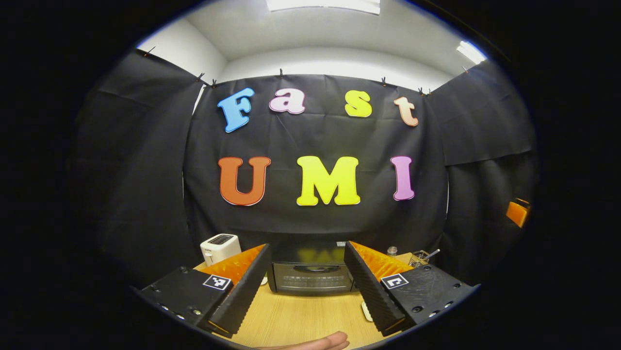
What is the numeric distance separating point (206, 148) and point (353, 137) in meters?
0.88

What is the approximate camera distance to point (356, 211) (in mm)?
786

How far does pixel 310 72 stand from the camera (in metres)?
0.99

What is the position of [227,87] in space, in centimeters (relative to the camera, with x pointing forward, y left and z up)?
(83.3, 59.0, 75.0)

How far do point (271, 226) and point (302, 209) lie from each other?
20.2 centimetres

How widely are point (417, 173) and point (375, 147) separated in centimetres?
35.4

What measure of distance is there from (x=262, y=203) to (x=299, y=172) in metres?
0.28

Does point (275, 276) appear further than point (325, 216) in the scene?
No

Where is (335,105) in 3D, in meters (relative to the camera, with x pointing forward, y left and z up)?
(0.864, -0.169, 0.511)

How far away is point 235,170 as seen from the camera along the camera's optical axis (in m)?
0.80

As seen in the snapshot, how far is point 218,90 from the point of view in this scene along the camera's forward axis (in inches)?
32.47

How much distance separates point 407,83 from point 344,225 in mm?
1452

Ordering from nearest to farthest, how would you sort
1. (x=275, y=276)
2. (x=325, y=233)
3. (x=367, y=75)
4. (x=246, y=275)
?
(x=246, y=275), (x=275, y=276), (x=325, y=233), (x=367, y=75)

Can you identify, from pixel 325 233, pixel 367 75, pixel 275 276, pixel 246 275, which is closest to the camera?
pixel 246 275

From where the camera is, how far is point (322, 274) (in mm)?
415

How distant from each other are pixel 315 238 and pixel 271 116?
32.41 inches

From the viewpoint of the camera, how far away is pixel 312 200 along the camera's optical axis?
0.81m

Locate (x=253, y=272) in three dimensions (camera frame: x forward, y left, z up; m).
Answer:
(0.089, 0.040, -0.079)

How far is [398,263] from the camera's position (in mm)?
83

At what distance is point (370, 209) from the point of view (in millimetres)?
781

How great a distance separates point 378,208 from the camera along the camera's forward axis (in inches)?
30.67

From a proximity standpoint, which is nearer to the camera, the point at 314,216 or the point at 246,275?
the point at 246,275
